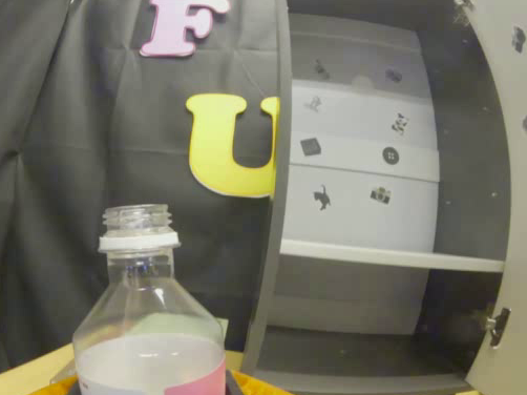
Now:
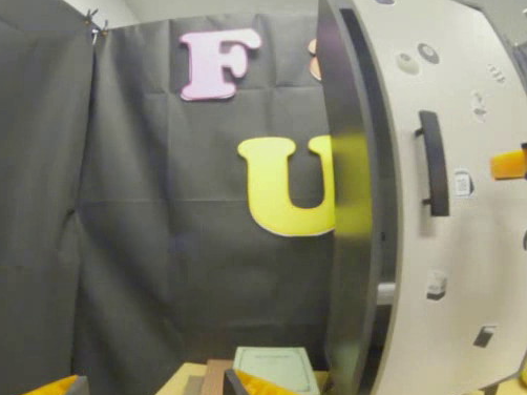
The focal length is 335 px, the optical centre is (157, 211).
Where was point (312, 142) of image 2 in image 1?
[264, 102]
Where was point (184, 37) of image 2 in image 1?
[154, 0]
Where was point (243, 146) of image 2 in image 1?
[191, 101]
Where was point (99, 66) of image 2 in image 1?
[69, 23]
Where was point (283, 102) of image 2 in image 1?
[242, 63]
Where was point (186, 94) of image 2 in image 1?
[145, 50]
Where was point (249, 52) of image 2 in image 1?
[215, 15]
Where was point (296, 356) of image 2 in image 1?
[216, 328]
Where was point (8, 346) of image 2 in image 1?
out of view
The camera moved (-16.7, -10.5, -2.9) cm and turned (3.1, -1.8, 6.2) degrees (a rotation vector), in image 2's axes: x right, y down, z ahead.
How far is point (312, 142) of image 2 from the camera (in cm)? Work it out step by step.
Same point in image 1: (264, 102)
Lens distortion: too large to triangulate
Depth ~ 90.9 cm
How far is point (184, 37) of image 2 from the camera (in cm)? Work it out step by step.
Same point in image 1: (154, 0)
Lens distortion: too large to triangulate
Depth ~ 113.3 cm
